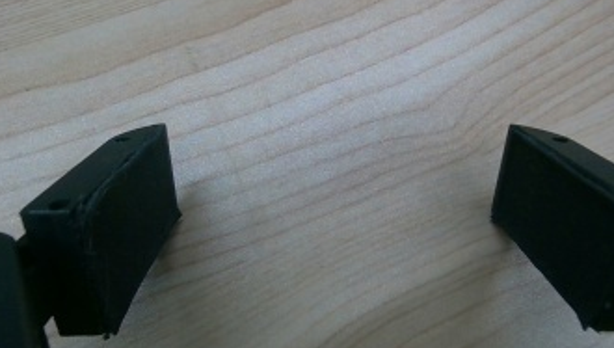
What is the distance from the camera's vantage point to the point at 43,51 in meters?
0.120

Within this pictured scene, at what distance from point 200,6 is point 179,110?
0.038 metres

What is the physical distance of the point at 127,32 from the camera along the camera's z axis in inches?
4.84

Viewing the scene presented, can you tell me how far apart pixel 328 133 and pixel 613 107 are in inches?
3.37

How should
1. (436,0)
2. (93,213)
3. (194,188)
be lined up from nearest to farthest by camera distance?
1. (93,213)
2. (194,188)
3. (436,0)

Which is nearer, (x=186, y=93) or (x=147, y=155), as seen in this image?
(x=147, y=155)

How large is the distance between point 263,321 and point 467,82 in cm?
8.8

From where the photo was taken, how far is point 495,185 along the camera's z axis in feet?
0.355

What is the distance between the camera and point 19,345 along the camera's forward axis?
0.048 meters

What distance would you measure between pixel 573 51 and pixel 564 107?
0.022 metres

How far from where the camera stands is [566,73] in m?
0.121

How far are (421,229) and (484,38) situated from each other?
0.220ft

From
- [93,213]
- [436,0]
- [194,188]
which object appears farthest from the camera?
[436,0]

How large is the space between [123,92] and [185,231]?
46mm

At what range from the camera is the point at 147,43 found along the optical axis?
0.122 meters

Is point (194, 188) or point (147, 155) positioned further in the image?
point (194, 188)

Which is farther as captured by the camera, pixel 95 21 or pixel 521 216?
pixel 95 21

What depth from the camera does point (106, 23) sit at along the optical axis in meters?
0.124

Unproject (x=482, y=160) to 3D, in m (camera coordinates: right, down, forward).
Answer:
(0.049, -0.004, 0.111)

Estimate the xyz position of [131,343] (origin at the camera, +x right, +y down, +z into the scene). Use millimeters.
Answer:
(-40, 39, 93)

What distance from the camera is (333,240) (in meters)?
0.102

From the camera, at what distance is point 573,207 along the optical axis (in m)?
0.072

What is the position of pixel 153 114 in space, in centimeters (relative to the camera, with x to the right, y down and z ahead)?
(-4.3, -1.7, 11.3)
